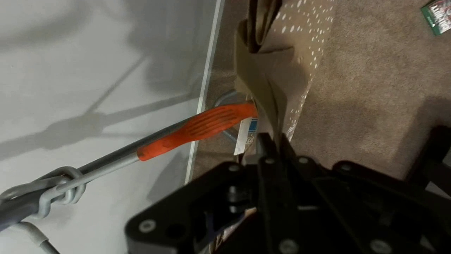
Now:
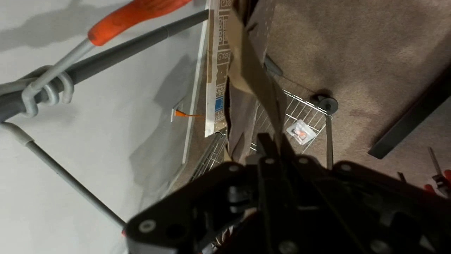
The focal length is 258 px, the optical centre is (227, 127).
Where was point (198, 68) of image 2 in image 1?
[190, 164]
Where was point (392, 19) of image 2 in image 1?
[360, 116]
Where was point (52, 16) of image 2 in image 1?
[70, 122]
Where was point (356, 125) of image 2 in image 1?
hidden
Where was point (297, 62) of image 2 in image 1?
hidden
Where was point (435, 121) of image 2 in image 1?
hidden
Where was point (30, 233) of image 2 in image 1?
out of view
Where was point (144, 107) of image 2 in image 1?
[137, 204]
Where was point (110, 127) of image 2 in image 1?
[101, 228]
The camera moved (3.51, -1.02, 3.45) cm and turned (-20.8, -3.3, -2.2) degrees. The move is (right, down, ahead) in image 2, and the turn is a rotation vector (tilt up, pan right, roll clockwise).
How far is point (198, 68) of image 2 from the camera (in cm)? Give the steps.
Match in image 1: (190, 164)
Lens distortion: small
With the camera's turn undone = (190, 164) rotated by (20.8, 3.3, 2.2) degrees = (205, 68)
Disparity in x = 205 - 198 = 7 px, too small to triangulate
Depth ≈ 140.7 cm
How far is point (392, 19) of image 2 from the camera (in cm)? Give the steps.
Match in image 1: (360, 116)
Lens distortion: small
With the camera's turn undone = (360, 116) rotated by (20.8, 3.3, 2.2) degrees = (394, 20)
Disparity in x = 394 - 392 = 2 px, too small to triangulate
Depth ≈ 105.9 cm
